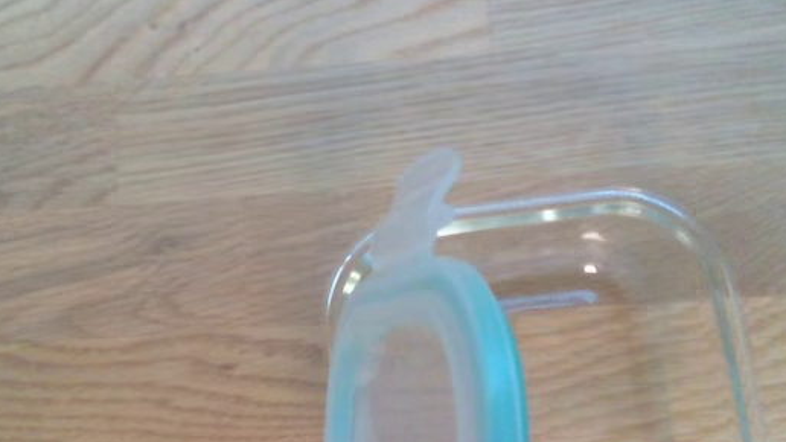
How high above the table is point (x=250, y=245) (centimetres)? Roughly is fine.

0 centimeters

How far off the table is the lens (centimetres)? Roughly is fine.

34 centimeters

